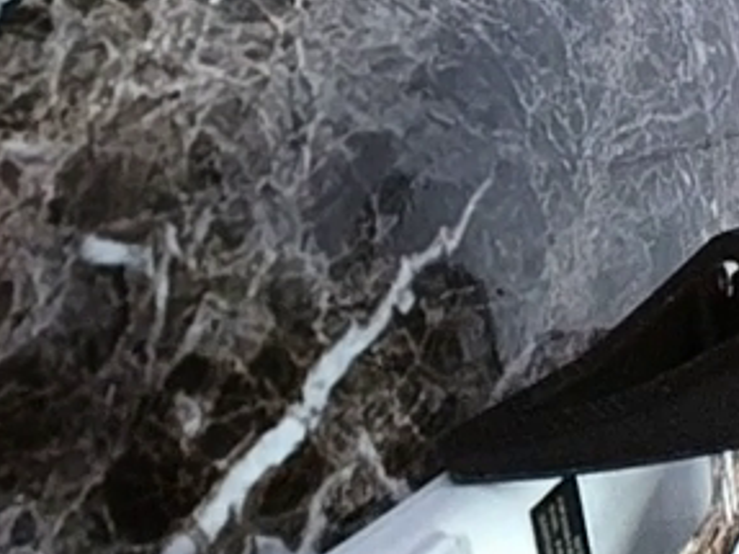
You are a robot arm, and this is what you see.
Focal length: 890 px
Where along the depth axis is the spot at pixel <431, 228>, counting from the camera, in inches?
Around 6.5 in.
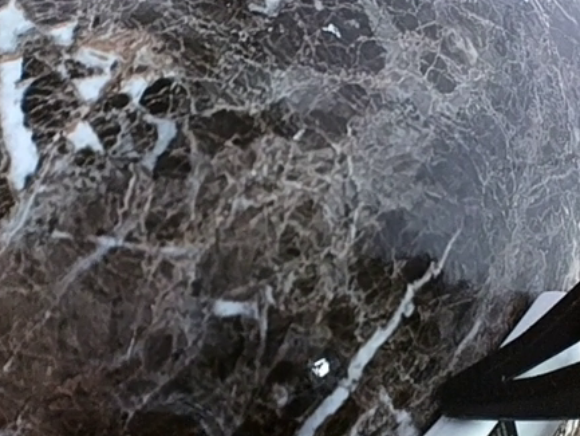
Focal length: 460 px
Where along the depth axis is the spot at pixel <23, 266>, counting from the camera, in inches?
Around 3.0 in.
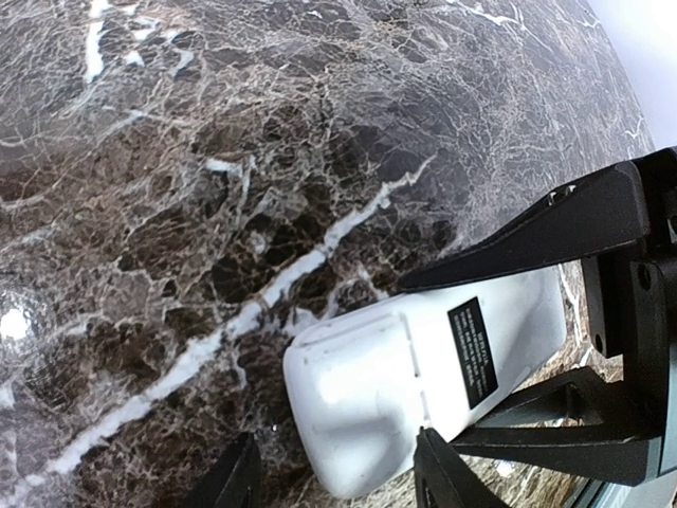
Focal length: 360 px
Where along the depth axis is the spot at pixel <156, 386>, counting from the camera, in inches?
Around 3.4 in.
